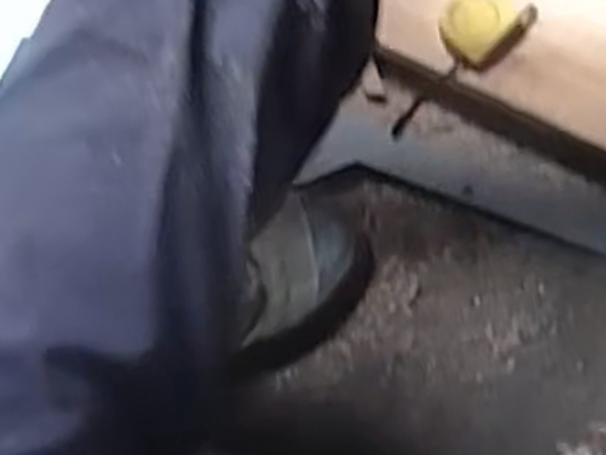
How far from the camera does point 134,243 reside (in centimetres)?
37.2

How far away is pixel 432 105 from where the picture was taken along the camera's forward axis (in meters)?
0.90

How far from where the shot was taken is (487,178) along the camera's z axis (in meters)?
0.89

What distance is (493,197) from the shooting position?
89.1 centimetres

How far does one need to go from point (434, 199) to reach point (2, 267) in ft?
1.85

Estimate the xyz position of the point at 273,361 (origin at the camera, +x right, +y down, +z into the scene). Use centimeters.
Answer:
(-2.2, 10.0, 82.8)

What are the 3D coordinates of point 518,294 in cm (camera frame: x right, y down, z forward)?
(17.2, 5.4, 86.6)

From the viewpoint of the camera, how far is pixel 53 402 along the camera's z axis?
36.5 centimetres

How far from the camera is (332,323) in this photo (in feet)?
2.74

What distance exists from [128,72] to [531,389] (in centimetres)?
54.6

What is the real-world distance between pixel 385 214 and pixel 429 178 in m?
0.05

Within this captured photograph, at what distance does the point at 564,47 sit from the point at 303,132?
532 mm

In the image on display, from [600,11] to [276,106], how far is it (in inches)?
22.75

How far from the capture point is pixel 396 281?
868mm

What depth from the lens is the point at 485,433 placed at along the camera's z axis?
82.7cm

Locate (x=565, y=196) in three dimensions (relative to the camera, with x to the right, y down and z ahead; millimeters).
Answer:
(216, -25, 885)

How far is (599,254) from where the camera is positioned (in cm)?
87.6

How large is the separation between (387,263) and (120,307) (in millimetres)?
519
